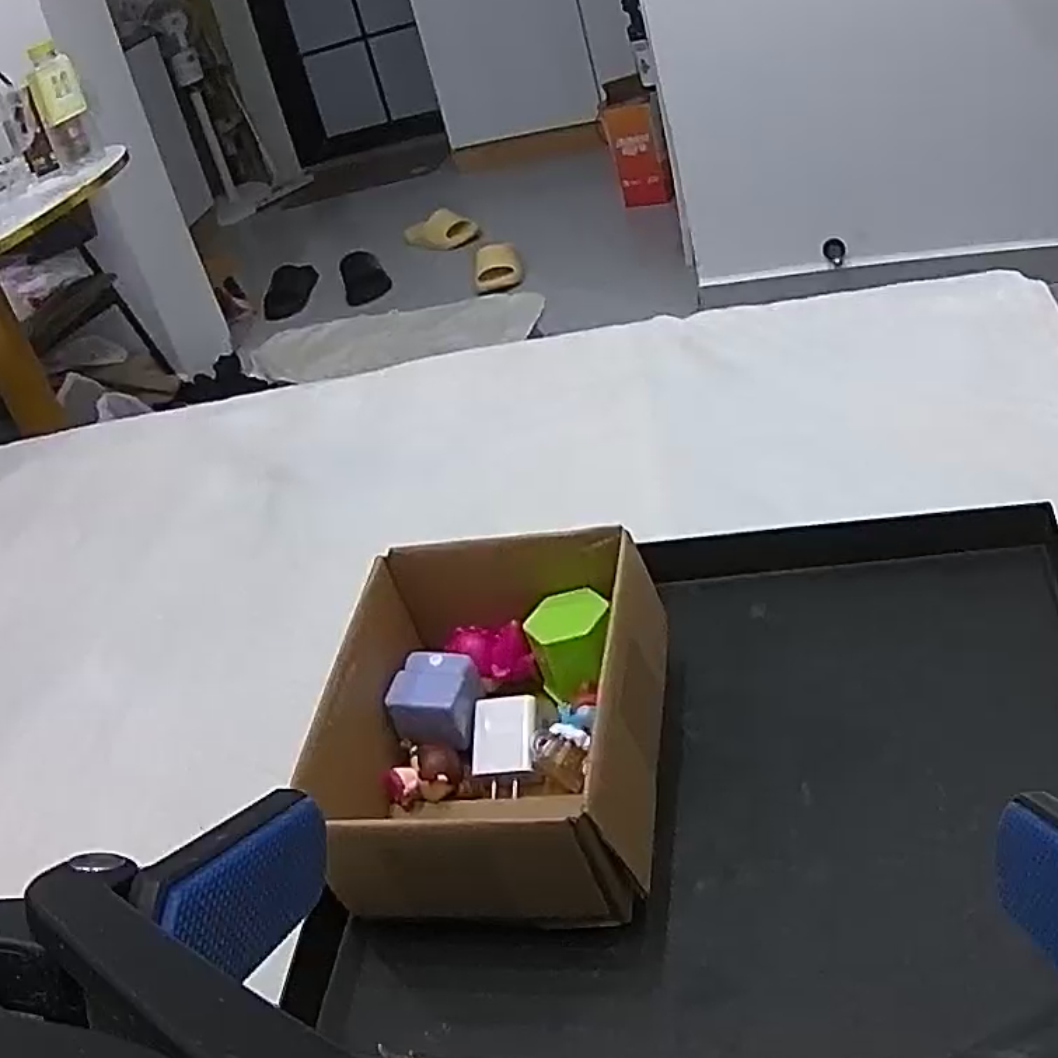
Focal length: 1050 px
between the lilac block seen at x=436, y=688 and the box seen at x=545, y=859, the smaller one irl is the lilac block.
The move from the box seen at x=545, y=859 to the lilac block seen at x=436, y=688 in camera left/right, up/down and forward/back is 0.069 m to the left, 0.055 m up and 0.118 m forward.
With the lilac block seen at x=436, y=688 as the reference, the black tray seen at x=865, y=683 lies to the right in the picture.
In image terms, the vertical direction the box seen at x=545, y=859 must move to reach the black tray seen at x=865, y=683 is up.
